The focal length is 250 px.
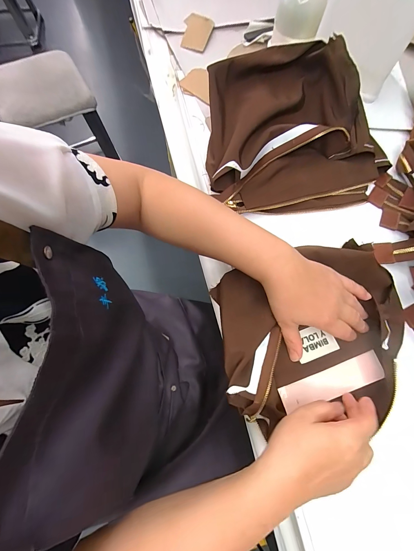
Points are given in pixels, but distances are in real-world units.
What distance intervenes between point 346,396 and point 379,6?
1.926 feet

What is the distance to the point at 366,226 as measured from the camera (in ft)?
1.359

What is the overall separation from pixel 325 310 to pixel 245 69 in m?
0.374

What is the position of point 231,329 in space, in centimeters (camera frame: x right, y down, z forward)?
(3.2, 7.1, 33.2)

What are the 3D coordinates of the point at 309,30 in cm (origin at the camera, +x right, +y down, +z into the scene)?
(19.8, -47.3, 48.7)

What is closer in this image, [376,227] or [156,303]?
[376,227]

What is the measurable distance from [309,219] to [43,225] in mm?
369

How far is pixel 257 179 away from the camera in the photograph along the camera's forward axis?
407 mm

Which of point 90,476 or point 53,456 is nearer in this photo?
point 53,456

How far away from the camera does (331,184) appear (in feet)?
1.367

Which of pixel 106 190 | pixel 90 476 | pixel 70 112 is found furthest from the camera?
pixel 70 112

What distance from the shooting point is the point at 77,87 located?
871 mm

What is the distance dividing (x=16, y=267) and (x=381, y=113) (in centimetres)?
67.8

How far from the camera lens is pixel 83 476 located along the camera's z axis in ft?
0.687

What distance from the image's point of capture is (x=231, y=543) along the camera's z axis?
0.737 feet

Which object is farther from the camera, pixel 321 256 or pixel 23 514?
pixel 321 256

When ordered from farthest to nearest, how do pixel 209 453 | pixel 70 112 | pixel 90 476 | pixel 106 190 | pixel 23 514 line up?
pixel 70 112, pixel 209 453, pixel 106 190, pixel 90 476, pixel 23 514

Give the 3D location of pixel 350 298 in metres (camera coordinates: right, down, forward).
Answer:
(0.185, 0.030, 0.325)

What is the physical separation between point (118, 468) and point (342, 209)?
46.4 centimetres

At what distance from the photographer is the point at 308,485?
237 mm

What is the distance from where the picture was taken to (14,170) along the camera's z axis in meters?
0.196

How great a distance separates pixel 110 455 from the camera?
9.32 inches

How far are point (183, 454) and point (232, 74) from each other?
617 mm
